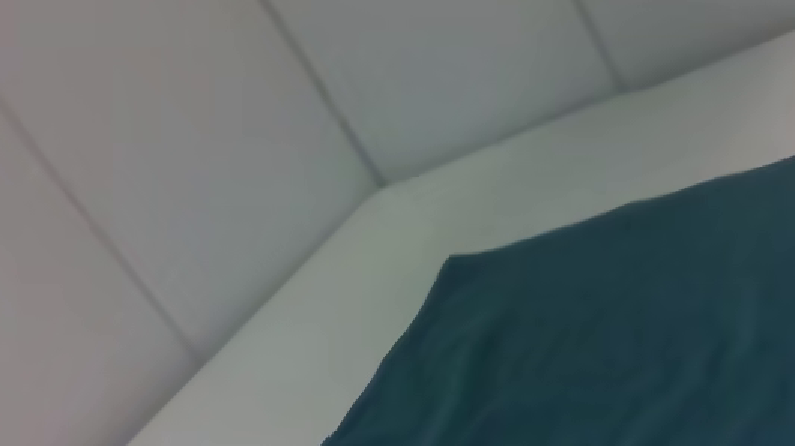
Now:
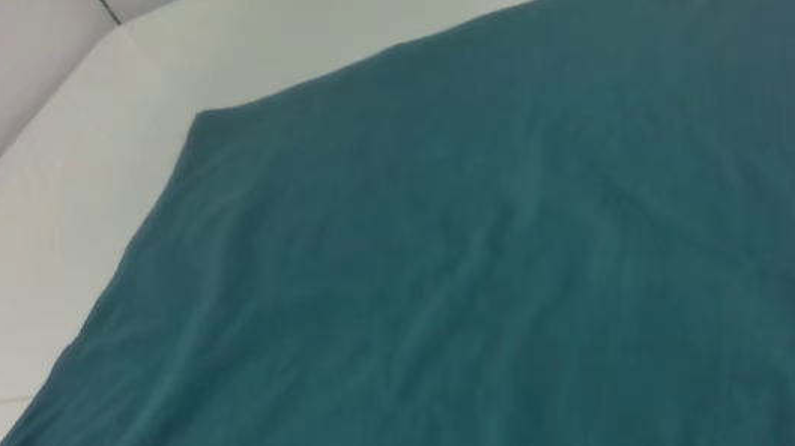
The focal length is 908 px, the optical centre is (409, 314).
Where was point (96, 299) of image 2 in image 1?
[354, 402]
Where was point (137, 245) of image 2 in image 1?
[390, 360]
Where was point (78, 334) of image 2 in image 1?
[337, 429]
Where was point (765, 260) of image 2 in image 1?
out of view
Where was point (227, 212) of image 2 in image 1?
[469, 336]
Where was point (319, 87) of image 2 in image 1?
[557, 238]
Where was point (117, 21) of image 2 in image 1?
[381, 185]
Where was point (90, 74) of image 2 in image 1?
[357, 226]
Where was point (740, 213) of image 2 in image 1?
out of view
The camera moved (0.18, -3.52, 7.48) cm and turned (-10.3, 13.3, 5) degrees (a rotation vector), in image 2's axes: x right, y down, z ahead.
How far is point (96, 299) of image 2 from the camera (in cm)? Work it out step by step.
Match in image 1: (354, 402)
Lens distortion: small
With the camera's turn undone = (354, 402) rotated by (10.3, -13.3, -5) degrees = (136, 252)
Shift in y = 252 − 299 = -47 px
Pixels from centre = 252 − 314 = -62 px
Depth = (focal length × move down − pixels from centre × move ahead) ÷ shift = (908 × (-3.52) − (-62) × 7.48) ÷ (-47) = (-3196.16 − (-463.76)) ÷ (-47) = -2732.4 ÷ (-47) = 58.1 cm
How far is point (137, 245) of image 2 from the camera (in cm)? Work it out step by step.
Match in image 1: (390, 360)
Lens distortion: small
With the camera's turn undone = (390, 360) rotated by (10.3, -13.3, -5) degrees = (170, 205)
Shift in y = 205 − 245 = -40 px
Pixels from centre = 205 − 314 = -109 px
Depth = (focal length × move down − pixels from centre × move ahead) ÷ shift = (908 × (-3.52) − (-109) × 7.48) ÷ (-40) = (-3196.16 − (-815.32)) ÷ (-40) = -2380.84 ÷ (-40) = 59.5 cm
